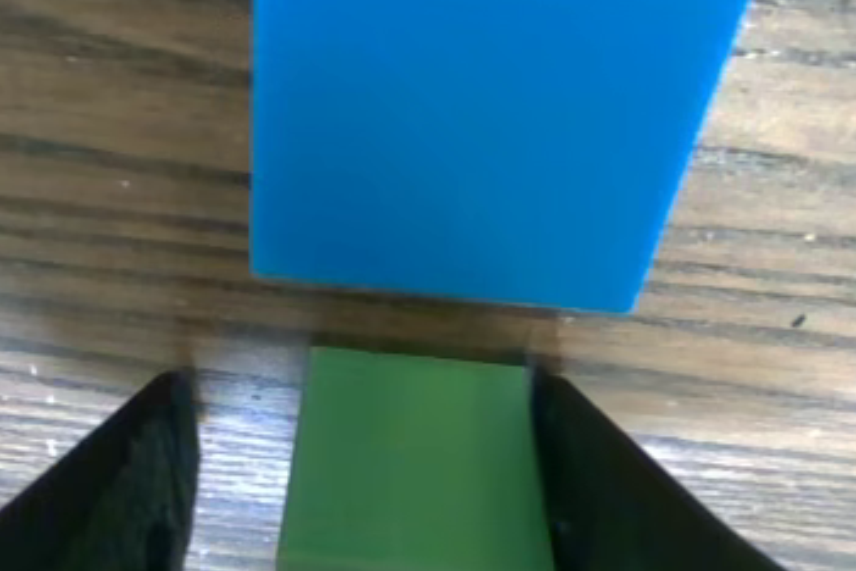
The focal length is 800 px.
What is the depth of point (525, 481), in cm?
8.1
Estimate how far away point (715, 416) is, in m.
0.099
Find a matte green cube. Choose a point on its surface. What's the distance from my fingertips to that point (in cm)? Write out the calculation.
Where the fingertips would meet: at (364, 414), depth: about 9.9 cm
Matte green cube: at (449, 455), depth: about 8.3 cm
Ahead = object depth - fingertip depth = 8.3 - 9.9 = -1.6 cm
Right of the fingertips: about 0.9 cm
Down from the fingertips: about -0.1 cm
Total distance = sqrt(ahead^2 + right^2 + down^2) = sqrt((-1.6)^2 + 0.9^2 + (-0.1)^2) = 1.8 cm
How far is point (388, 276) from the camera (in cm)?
5.6
